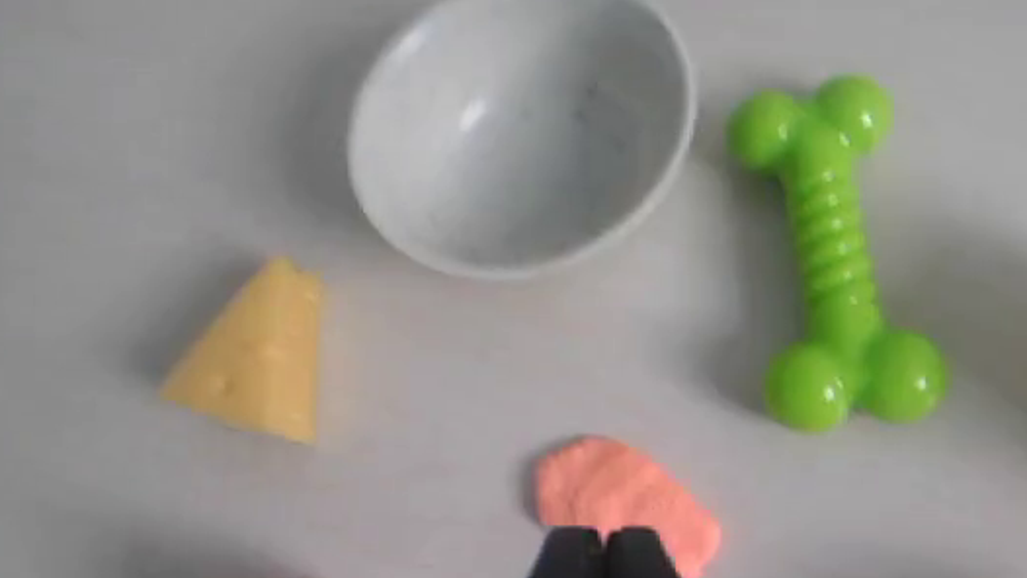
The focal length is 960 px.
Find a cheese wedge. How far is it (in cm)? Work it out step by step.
Position in the image: (248, 373)
Opposite edges: (233, 423), (296, 268)
Size in the image = √((296 − 233)² + (423 − 268)²) = 167 px
Physical size ≈ 6.5 cm
Distance = focal length × physical size ÷ size in the image = 960 × 6.5 ÷ 167 = 37.4 cm
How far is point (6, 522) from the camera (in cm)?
39.1
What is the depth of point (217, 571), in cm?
36.4
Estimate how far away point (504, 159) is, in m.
0.385
